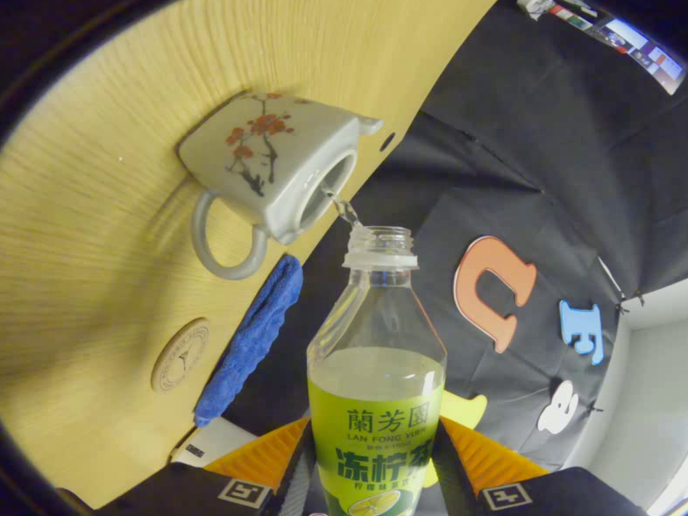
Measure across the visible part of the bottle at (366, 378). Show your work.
Actual size ≈ 5.6 cm
Edges: (307, 373), (443, 385)
Size in the image = √((443 - 307)² + (385 - 373)²) = 137 px
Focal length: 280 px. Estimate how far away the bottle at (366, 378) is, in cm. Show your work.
Distance = focal length × actual size / size in the image = 280 × 5.6 / 137 = 11.4 cm
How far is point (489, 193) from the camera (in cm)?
84.9
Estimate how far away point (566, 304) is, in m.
0.967
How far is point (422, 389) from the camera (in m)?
0.104
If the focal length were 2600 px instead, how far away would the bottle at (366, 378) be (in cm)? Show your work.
Distance = focal length × actual size / size in the image = 2600 × 5.6 / 137 = 106.3 cm
